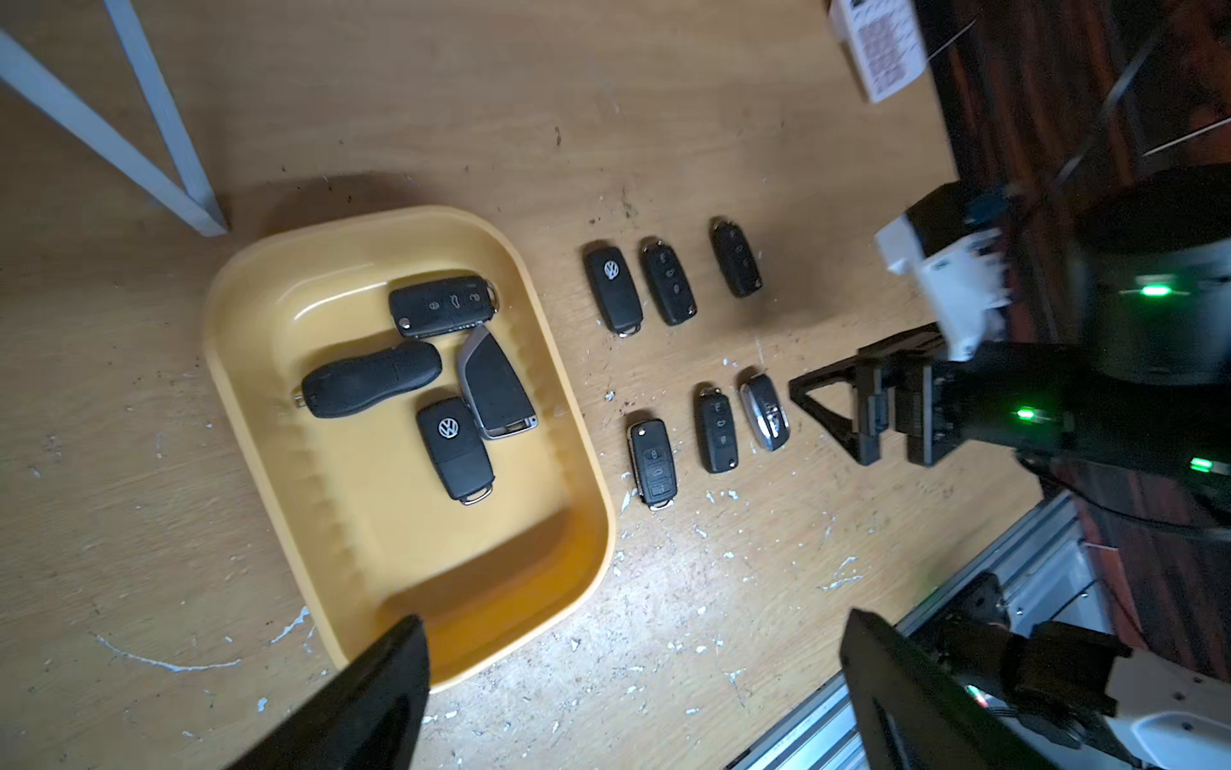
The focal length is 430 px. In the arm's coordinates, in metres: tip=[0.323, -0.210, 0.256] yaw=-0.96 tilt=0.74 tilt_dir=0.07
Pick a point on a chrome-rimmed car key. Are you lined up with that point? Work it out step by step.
Chrome-rimmed car key: at (647, 434)
Spot straight below the gripper: (490, 513)
Gap right in the picture ≈ 0.120 m
Gap up in the picture ≈ 0.054 m
Picture right, in the arm's axes = (cos(yaw), sin(yaw)) = (cos(-0.96), sin(-0.96)) = (0.574, -0.819)
Picture up, in the arm's axes = (-sin(yaw), cos(yaw)) = (0.819, 0.574)
Move = gap right * picture right + gap up * picture up = 0.120 * (0.574, -0.819) + 0.054 * (0.819, 0.574) = (0.113, -0.067) m
New position = tip + move = (0.323, -0.210) + (0.113, -0.067) = (0.436, -0.277) m
Distance to move = sqrt(0.113^2 + (-0.067)^2) = 0.131 m
Lined up (within 0.02 m)? 0.131 >= 0.02, so no
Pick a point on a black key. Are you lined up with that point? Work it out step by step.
Black key: at (664, 271)
Spot straight below the gripper: (490, 513)
Gap right in the picture ≈ 0.135 m
Gap up in the picture ≈ 0.186 m
Picture right, in the arm's axes = (cos(yaw), sin(yaw)) = (cos(-0.96), sin(-0.96)) = (0.574, -0.819)
Picture up, in the arm's axes = (-sin(yaw), cos(yaw)) = (0.819, 0.574)
Move = gap right * picture right + gap up * picture up = 0.135 * (0.574, -0.819) + 0.186 * (0.819, 0.574) = (0.230, -0.004) m
New position = tip + move = (0.323, -0.210) + (0.230, -0.004) = (0.553, -0.214) m
Distance to move = sqrt(0.230^2 + (-0.004)^2) = 0.230 m
Lined up (within 0.02 m)? 0.230 >= 0.02, so no
